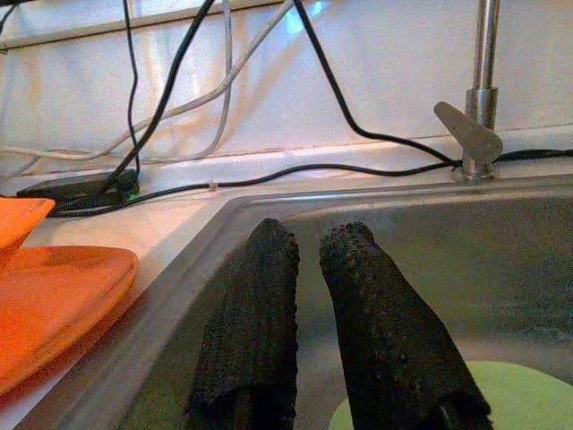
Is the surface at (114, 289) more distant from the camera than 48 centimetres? no
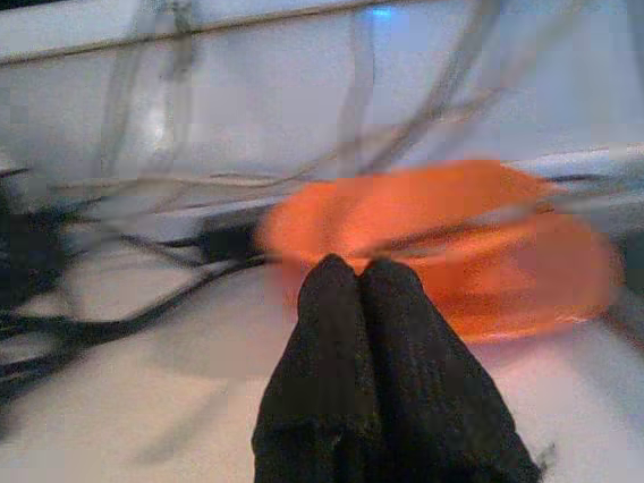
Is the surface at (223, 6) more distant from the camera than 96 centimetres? no
